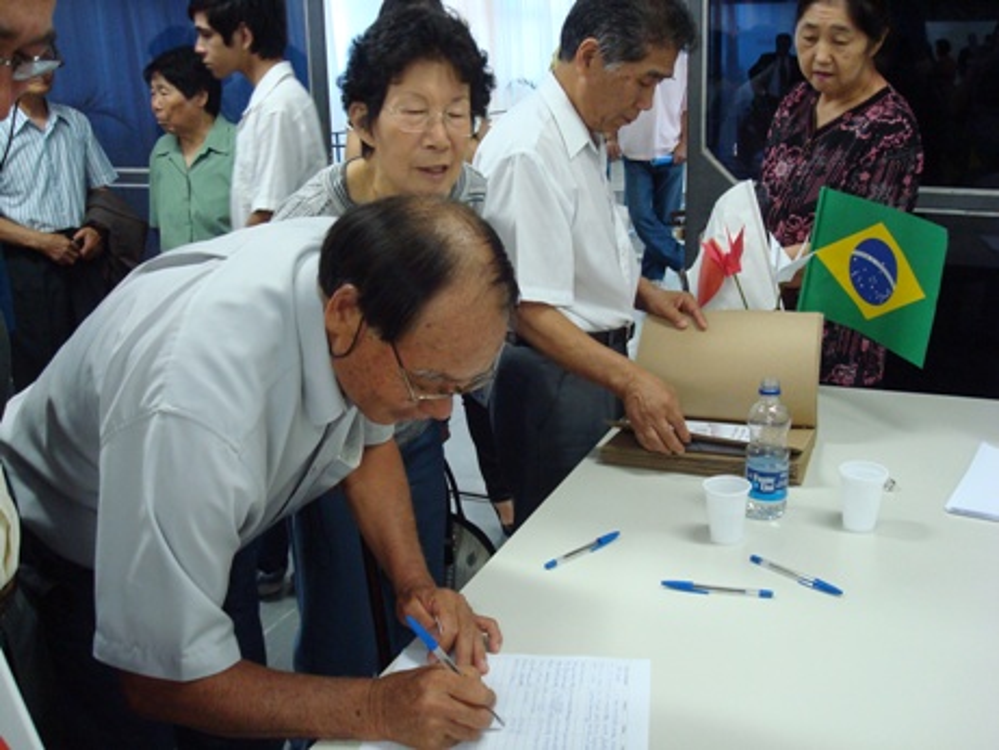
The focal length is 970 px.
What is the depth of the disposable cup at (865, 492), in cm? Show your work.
Endpoints: (864, 460), (864, 532)
Real size ≈ 10.5 cm
Apparent size = 532 − 460 = 72 px
Distance from the camera = focal length × real size ÷ apparent size = 970 × 10.5 ÷ 72 = 141.5 cm
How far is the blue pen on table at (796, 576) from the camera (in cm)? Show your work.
Endpoints: (749, 559), (843, 594)
Real size ≈ 13.1 cm
Apparent size = √((843 − 749)² + (594 − 559)²) = 100 px
Distance from the camera = focal length × real size ÷ apparent size = 970 × 13.1 ÷ 100 = 127.1 cm
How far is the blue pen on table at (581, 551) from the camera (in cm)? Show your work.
Endpoints: (544, 569), (620, 533)
Real size ≈ 11.9 cm
Apparent size = √((620 − 544)² + (569 − 533)²) = 84 px
Distance from the camera = focal length × real size ÷ apparent size = 970 × 11.9 ÷ 84 = 137.4 cm
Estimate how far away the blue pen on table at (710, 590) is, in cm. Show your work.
Endpoints: (660, 584), (773, 596)
Real size ≈ 14.7 cm
Apparent size = √((773 − 660)² + (596 − 584)²) = 114 px
Distance from the camera = focal length × real size ÷ apparent size = 970 × 14.7 ÷ 114 = 125.1 cm
